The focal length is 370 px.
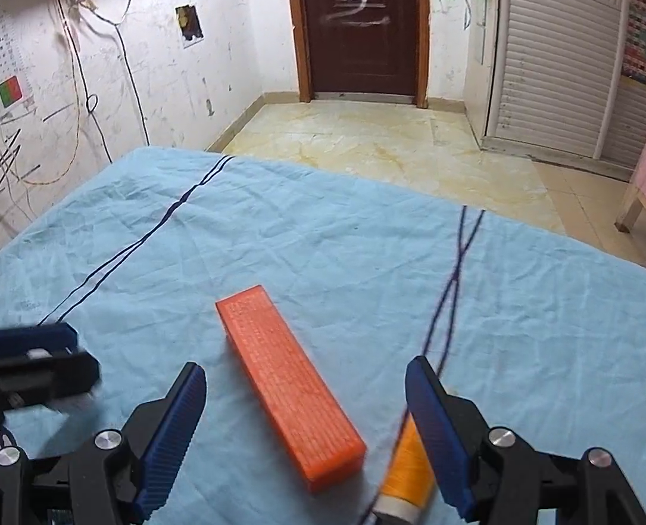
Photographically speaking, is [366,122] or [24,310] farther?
[366,122]

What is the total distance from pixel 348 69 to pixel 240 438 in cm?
259.9

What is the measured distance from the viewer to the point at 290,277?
204 mm

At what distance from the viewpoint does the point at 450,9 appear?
1.812 m

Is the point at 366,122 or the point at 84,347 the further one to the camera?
the point at 366,122

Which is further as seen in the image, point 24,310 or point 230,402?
point 24,310

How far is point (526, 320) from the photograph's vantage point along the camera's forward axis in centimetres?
17.4

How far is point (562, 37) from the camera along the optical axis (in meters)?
1.298

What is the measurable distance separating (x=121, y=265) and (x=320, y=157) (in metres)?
1.734

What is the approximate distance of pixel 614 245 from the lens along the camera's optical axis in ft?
4.228

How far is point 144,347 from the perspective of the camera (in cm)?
17.1

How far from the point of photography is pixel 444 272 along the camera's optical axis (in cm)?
20.1

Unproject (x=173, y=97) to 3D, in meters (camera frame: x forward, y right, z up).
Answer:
(1.450, -0.671, 0.761)

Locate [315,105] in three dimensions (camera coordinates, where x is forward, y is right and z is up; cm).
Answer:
(241.5, -4.0, 110.9)

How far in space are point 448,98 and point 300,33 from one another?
1.107m

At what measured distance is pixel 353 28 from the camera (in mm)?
2085

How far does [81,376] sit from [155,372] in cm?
5.1

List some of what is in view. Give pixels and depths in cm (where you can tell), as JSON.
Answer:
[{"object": "orange box", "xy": [292, 395], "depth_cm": 12.8}, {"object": "orange thread spool", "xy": [405, 476]}]
